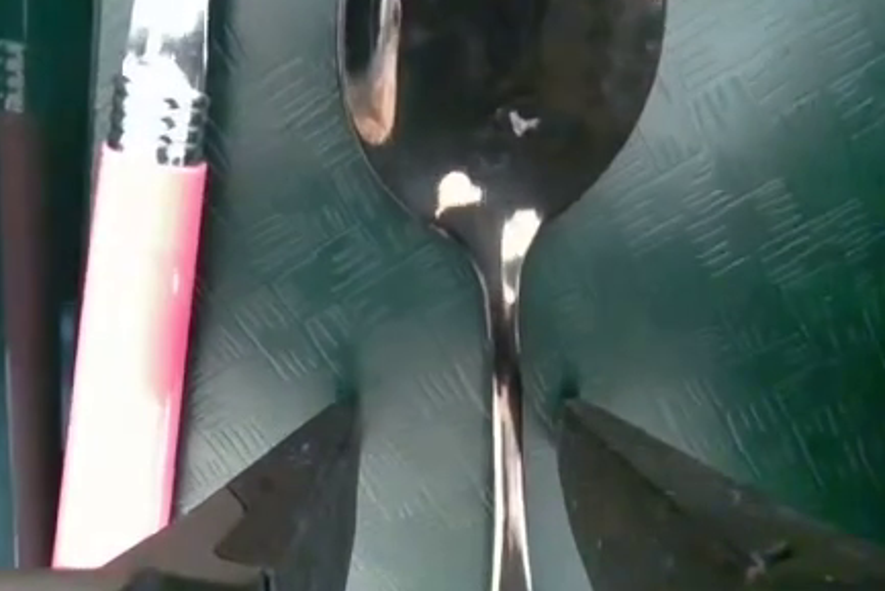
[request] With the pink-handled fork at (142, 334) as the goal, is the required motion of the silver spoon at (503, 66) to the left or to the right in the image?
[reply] Left
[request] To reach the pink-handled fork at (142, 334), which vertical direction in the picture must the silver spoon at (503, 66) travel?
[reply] Down
